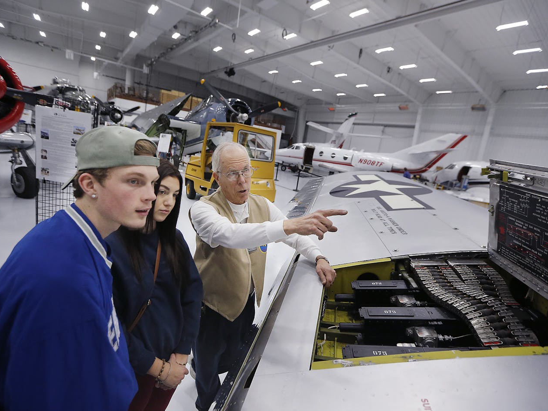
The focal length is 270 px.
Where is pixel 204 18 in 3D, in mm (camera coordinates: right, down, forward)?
(-3114, -8308, 11911)

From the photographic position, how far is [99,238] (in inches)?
30.4

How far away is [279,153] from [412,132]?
31.5 ft

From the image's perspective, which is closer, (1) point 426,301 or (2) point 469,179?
(1) point 426,301

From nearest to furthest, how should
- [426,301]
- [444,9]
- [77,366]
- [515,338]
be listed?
[77,366] < [515,338] < [426,301] < [444,9]

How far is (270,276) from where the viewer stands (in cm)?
373

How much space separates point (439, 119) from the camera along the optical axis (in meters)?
16.9

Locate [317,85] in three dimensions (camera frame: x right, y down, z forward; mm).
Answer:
(3165, -8927, 20381)

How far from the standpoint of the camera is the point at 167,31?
15630mm

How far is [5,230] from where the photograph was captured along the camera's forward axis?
383 cm

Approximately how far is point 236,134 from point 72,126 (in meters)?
3.27

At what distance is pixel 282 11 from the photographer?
1003cm

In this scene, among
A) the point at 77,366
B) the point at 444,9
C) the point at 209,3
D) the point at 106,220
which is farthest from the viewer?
the point at 209,3

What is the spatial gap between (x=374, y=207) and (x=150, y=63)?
21765mm

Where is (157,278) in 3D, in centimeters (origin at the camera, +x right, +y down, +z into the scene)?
(-51, 32, 115)

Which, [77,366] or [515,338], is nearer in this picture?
[77,366]

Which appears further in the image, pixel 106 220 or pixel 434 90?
pixel 434 90

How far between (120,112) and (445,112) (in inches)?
680

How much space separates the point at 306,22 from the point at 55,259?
1270 cm

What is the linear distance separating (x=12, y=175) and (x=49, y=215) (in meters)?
2.59

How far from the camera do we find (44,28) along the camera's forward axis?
16.6 meters

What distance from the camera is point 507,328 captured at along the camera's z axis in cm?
140

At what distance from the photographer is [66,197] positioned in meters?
5.35
